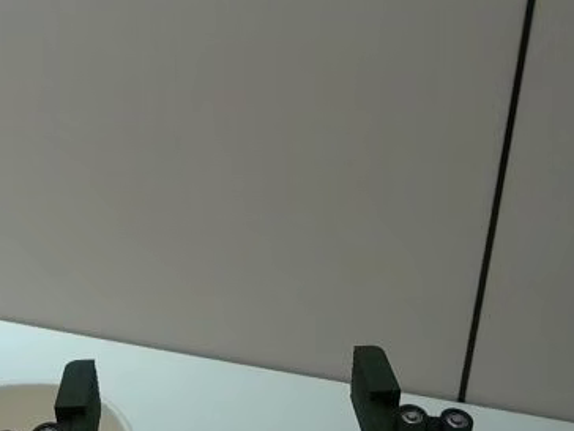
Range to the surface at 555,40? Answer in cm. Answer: 32.7
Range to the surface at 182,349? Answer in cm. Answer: 45.3
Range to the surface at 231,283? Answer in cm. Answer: 42.2
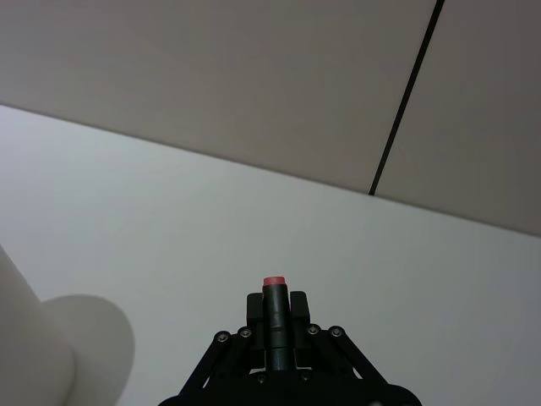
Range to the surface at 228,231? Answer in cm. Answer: 28.8
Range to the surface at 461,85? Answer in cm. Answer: 22.1
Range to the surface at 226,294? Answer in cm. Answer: 25.4
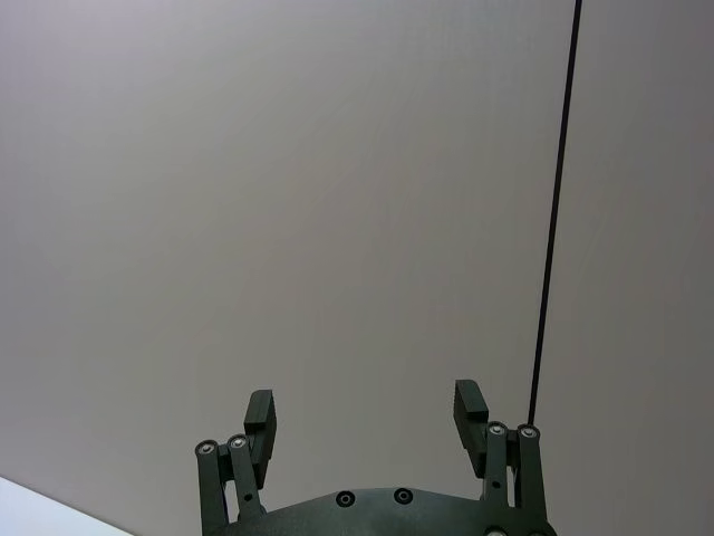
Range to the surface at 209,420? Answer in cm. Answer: 44.0
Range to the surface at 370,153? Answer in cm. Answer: 36.5
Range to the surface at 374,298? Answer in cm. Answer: 36.9
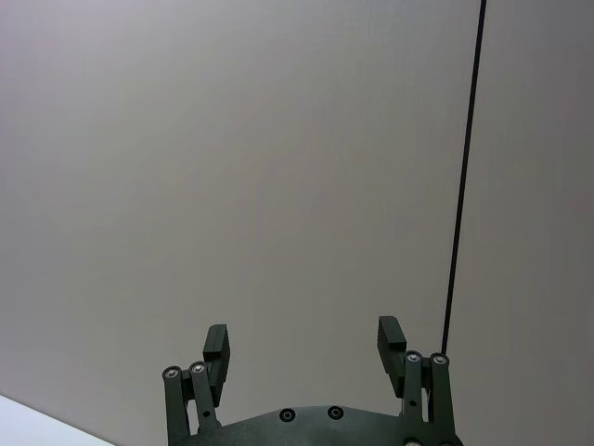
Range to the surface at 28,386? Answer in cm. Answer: 54.5
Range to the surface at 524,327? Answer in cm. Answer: 30.1
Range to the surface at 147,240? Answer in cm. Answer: 44.8
